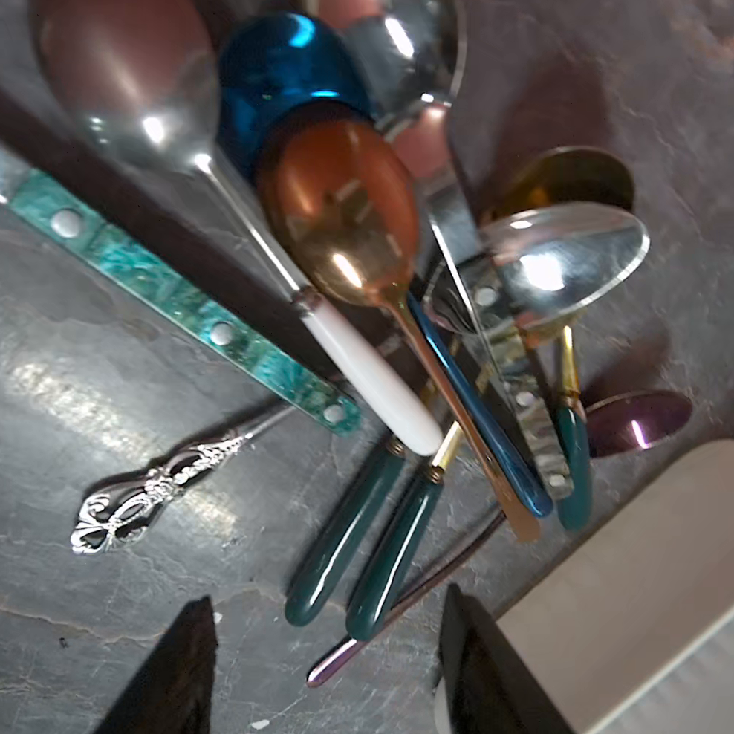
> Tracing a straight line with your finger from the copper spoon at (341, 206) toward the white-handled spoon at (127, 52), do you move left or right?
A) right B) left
B
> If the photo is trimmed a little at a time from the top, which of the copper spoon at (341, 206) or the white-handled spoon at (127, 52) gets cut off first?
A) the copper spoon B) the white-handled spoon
B
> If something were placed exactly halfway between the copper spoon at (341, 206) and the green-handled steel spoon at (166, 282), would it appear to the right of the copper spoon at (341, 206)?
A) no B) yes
A
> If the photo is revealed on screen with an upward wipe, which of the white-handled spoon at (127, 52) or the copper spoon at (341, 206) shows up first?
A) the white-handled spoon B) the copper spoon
B
